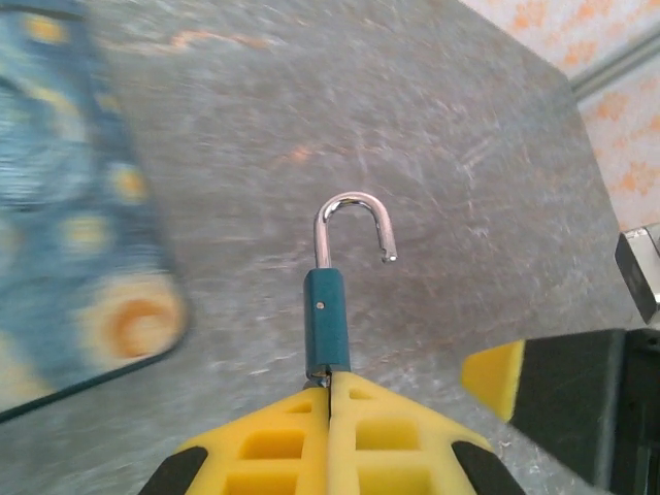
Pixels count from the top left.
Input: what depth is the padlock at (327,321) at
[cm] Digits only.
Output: 9.2
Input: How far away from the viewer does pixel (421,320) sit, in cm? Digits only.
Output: 31.7
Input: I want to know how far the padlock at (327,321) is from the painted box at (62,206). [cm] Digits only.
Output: 10.6
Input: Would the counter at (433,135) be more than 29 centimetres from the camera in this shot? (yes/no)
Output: Yes
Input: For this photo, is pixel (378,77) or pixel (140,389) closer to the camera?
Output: pixel (140,389)
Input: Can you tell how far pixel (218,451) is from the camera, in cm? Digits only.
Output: 6.4
